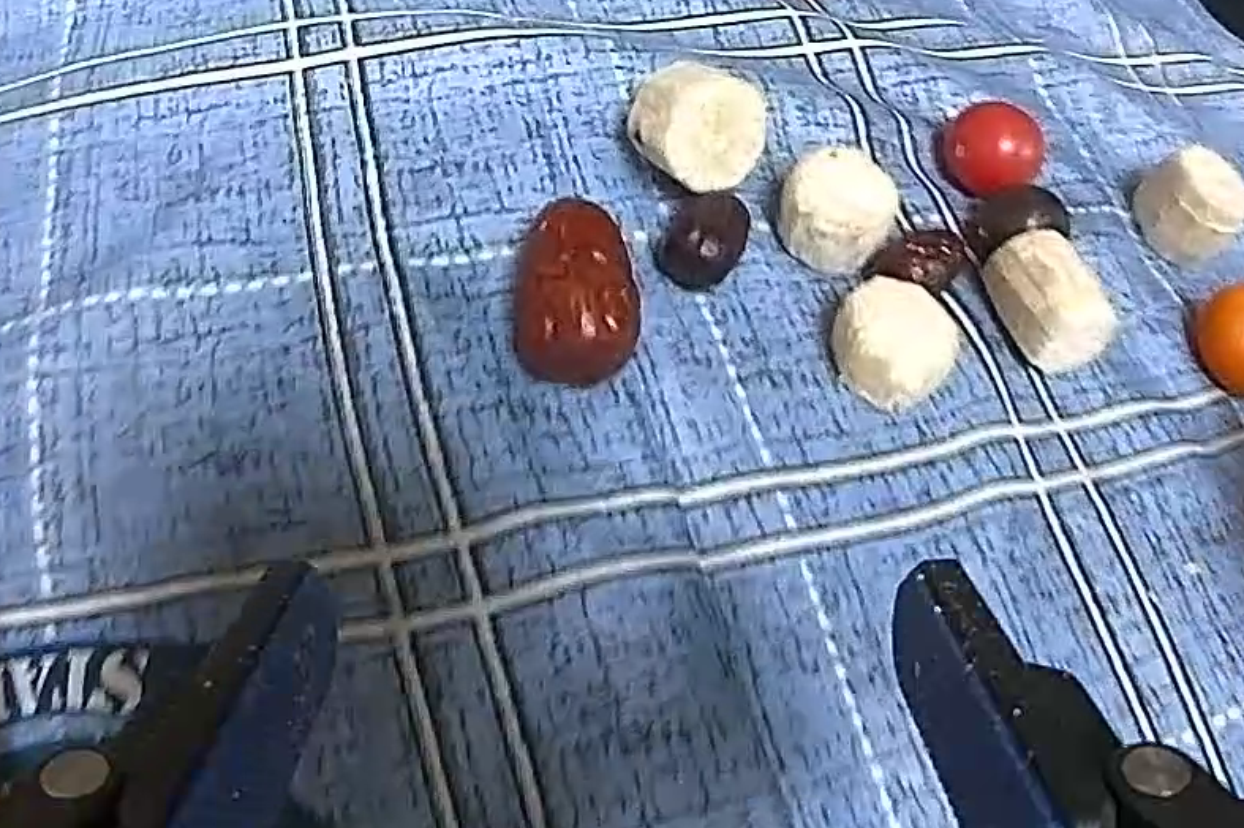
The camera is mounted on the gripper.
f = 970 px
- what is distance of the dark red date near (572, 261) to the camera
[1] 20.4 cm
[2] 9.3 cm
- 1
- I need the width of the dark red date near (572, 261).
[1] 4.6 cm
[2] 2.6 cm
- 2
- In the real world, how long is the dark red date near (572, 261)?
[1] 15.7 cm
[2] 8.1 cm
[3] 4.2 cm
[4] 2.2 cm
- 3
